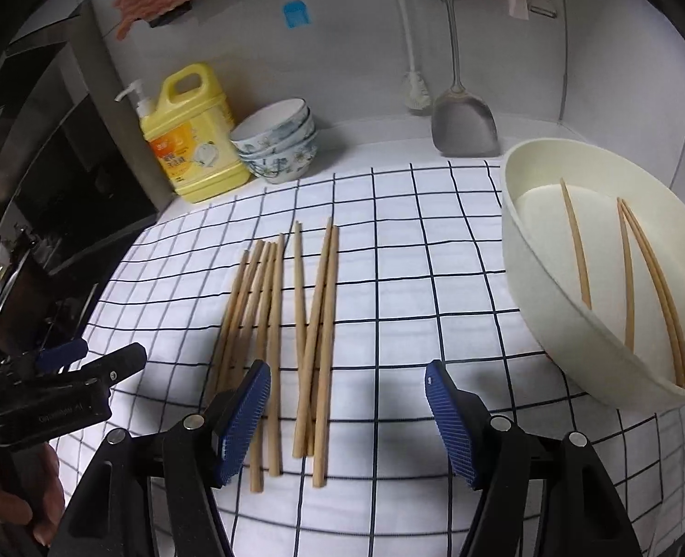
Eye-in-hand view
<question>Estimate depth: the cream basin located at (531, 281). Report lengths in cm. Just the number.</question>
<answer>15.0</answer>
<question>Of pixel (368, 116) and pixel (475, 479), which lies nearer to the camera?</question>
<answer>pixel (475, 479)</answer>
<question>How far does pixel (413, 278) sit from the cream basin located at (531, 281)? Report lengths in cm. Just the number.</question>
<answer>10.4</answer>
